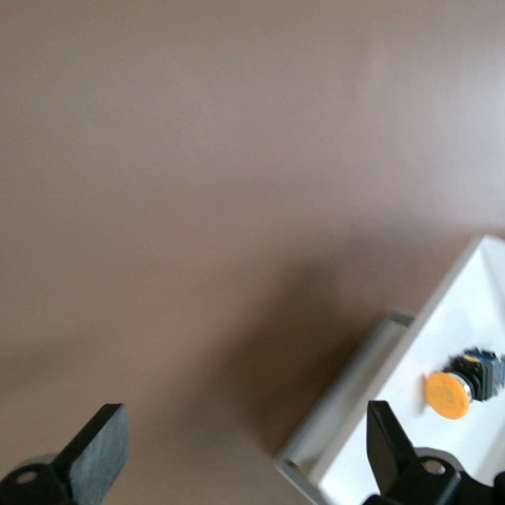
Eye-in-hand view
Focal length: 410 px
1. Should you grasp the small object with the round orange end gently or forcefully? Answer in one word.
Gently
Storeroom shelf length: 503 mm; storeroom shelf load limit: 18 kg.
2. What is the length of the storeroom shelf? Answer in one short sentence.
The storeroom shelf is 503 mm long.
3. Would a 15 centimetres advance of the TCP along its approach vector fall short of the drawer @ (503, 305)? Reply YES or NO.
YES.
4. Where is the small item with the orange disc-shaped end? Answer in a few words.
Inside the white open container
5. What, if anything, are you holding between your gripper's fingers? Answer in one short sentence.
You aren't holding anything between your fingers.
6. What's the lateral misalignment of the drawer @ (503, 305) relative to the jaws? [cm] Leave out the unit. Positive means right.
+28.3
